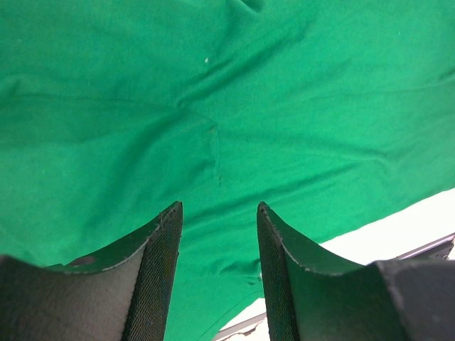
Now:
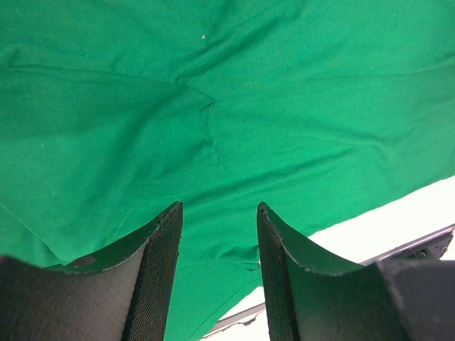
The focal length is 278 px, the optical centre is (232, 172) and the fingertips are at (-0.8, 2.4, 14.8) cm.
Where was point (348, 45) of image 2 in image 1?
[353, 64]
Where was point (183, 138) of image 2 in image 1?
[185, 160]
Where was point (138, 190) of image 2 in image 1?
[140, 212]
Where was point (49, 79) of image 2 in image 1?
[50, 107]
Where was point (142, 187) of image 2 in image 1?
[144, 209]
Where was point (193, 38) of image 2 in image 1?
[195, 62]
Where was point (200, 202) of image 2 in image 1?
[202, 219]
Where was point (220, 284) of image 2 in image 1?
[220, 297]
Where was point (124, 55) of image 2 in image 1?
[126, 81]
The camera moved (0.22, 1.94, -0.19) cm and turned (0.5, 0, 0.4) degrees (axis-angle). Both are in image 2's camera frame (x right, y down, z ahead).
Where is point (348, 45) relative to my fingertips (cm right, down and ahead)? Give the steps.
In image 1: (353, 64)
Lens distortion: small
Corrected for the turn = (353, 64) rotated by (-0.5, 0, -0.4) degrees = (352, 66)
Disparity in y = 66 − 45 = 21 px
Pixels from centre = 66 − 172 = -106 px
Depth = (focal length × move down − pixels from centre × move ahead) / disparity = (278 × 1.94 − (-106) × (-0.19)) / 21 = (539.32 − 20.14) / 21 = 519.18 / 21 = 24.7 cm
Right of the camera ≈ 10.5 cm
Down from the camera ≈ -11.5 cm
From the fingertips = (right, down, depth) − fingertips = (10.5, -11.5, 24.7) − (-0.8, 2.4, 14.8) = (11.3, -13.9, 9.9) cm
Between the fingers? no
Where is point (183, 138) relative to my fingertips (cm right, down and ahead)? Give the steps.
In image 1: (185, 160)
Lens distortion: small
Corrected for the turn = (185, 160) rotated by (-0.5, 0, -0.4) degrees = (185, 163)
Disparity in y = 163 − 138 = 25 px
Pixels from centre = 163 − 172 = -9 px
Depth = (focal length × move down − pixels from centre × move ahead) / disparity = (278 × 1.94 − (-9) × (-0.19)) / 25 = (539.32 − 1.71) / 25 = 537.61 / 25 = 21.5 cm
Right of the camera = (x − centre x) × depth / focal length = (183 − 232) × 21.5 / 278 = -3.8 cm
Down from the camera = (y − centre y) × depth / focal length = (138 − 172) × 21.5 / 278 = -2.6 cm
From the fingertips = (right, down, depth) − fingertips = (-3.8, -2.6, 21.5) − (-0.8, 2.4, 14.8) = (-3.0, -5.0, 6.7) cm
Between the fingers? no
